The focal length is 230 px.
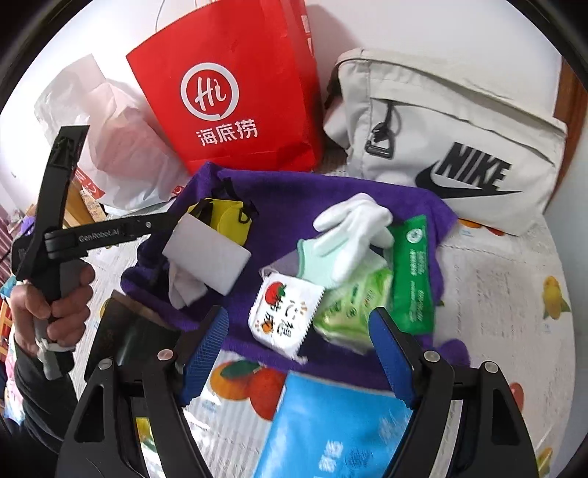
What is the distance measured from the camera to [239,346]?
0.17 metres

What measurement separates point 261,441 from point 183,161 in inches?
15.96

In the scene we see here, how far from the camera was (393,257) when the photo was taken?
0.21 m

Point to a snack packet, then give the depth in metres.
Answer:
(285, 316), 0.183 metres

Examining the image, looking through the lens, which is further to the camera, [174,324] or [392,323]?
[174,324]

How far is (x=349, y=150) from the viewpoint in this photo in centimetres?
27.3

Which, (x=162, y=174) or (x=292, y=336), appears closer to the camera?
(x=292, y=336)

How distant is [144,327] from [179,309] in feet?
0.19

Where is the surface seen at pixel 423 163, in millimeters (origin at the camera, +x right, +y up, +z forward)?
(132, 92, 201)

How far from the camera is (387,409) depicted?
10.6cm

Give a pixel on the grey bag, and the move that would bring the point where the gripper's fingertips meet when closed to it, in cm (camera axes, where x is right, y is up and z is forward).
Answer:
[459, 147], offset (16.5, 14.2, 4.3)

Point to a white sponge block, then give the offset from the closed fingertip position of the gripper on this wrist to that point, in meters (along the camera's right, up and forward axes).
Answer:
(206, 254), offset (-0.091, 0.033, 0.078)

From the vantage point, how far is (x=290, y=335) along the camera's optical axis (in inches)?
6.86

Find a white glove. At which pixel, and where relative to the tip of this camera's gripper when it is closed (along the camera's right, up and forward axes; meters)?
[353,228], offset (0.041, 0.053, 0.043)

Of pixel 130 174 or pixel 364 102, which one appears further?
pixel 130 174

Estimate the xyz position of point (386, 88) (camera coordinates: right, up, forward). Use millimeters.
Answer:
(91, 168, 178)

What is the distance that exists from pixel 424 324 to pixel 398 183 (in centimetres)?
16.0

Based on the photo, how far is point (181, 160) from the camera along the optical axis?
1.086 ft

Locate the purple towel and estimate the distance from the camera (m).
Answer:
[331, 191], 0.265 m

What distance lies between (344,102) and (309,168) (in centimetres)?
10.9

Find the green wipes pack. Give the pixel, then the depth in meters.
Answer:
[412,272], 0.189 meters

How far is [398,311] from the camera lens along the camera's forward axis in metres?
0.18

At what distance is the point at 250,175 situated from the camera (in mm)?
288
